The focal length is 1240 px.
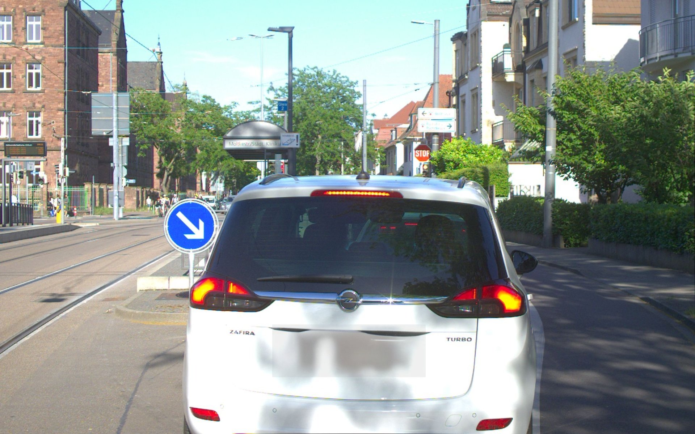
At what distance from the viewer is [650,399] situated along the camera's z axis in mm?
9850

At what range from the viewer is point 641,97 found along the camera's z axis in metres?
29.1

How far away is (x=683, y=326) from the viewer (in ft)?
50.4

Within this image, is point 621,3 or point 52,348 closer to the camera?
point 52,348

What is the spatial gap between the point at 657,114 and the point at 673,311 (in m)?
12.4

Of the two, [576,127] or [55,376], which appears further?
[576,127]

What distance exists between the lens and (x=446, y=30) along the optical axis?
195ft

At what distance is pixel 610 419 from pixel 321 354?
148 inches

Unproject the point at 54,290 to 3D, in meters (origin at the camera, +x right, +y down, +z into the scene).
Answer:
(-4.60, 1.22, 19.63)

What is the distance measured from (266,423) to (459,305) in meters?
1.06

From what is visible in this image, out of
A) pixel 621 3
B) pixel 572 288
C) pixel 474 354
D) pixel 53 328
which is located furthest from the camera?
pixel 621 3

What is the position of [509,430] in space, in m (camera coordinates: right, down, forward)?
(0.76, 1.01, 5.77)

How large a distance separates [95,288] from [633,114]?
15.7m

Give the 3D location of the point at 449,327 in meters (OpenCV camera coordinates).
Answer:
(0.48, 0.53, 5.75)

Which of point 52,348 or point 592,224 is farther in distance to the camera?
point 592,224

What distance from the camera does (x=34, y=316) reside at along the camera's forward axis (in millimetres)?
15622

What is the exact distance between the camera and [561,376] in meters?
11.0

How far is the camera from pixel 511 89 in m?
66.9

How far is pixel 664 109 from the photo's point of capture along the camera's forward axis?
28.8 metres

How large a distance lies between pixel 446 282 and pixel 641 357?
6.93 metres

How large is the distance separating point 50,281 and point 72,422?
45.7 ft

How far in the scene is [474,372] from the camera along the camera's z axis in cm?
583

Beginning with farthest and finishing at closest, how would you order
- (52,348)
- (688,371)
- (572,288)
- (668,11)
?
(668,11), (572,288), (52,348), (688,371)
